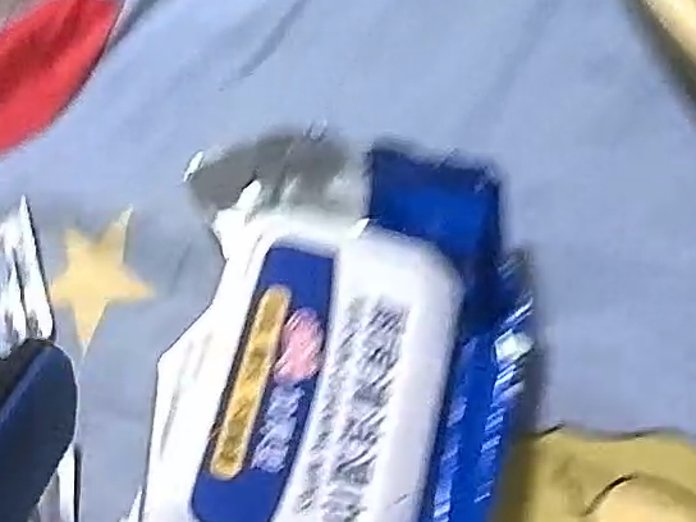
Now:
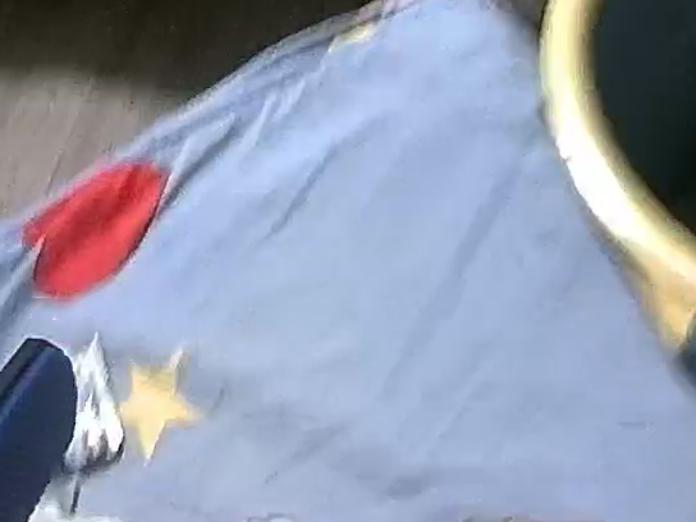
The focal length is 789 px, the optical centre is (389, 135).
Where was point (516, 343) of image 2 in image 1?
[564, 198]
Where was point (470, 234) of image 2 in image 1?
[502, 66]
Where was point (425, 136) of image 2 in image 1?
out of view
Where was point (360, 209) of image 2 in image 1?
[361, 36]
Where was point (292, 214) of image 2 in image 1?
[275, 44]
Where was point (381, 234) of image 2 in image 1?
[389, 66]
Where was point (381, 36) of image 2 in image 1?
out of view
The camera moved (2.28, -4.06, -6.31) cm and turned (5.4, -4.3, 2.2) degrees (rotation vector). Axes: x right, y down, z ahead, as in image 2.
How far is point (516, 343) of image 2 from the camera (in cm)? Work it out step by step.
In image 1: (564, 198)
Lens distortion: too large to triangulate
Depth by eye ~ 28.7 cm
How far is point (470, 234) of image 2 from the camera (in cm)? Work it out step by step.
In image 1: (502, 66)
Lens distortion: small
Corrected for the turn = (502, 66) rotated by (-5.4, 4.3, -2.2) degrees = (561, 135)
Disparity in y = 135 - 234 = -99 px
Pixels from centre = 135 - 135 = 0 px
Depth = (focal length * move down - pixels from centre * move ahead) / disparity = (789 * (-4.06) - 0 * (-6.31)) / (-99) = (-3203.34 - 0) / (-99) = -3203.34 / (-99) = 32.4 cm
